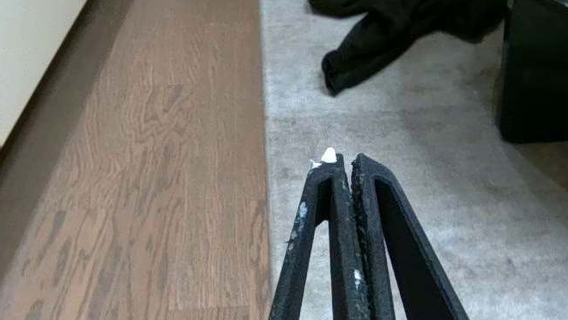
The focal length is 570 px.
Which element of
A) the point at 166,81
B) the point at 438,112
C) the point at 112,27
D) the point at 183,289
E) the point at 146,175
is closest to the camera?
the point at 183,289

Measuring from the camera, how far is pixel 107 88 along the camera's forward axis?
4.275 ft

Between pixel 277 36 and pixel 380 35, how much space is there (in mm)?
257

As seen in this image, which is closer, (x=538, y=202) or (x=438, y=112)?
(x=538, y=202)

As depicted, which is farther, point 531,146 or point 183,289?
point 531,146

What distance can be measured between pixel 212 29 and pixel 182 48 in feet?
0.348

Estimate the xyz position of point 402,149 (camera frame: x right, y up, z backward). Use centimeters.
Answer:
(23.1, 1.9, -111.1)

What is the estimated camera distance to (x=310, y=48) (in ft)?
4.589

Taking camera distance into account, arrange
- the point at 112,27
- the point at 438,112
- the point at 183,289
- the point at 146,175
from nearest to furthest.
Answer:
the point at 183,289
the point at 146,175
the point at 438,112
the point at 112,27

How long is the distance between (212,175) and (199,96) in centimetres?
25.2

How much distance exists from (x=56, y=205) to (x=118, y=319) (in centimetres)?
29.1

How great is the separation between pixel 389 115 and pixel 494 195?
0.286m

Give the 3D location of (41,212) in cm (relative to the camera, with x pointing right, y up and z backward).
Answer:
(-43.1, -9.4, -102.9)

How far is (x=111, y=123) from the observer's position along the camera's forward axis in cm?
121.0

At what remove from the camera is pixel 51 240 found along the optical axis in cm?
97.8

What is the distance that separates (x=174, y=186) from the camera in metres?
1.065

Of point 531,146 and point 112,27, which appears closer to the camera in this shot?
point 531,146

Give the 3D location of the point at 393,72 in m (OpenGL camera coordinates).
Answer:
(0.248, 0.196, -1.307)

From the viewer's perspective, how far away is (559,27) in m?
0.953

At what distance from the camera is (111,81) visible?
1326 millimetres

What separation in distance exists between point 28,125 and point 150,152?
11.16 inches

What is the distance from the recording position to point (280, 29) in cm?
146.8

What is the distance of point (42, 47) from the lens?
1.167 metres
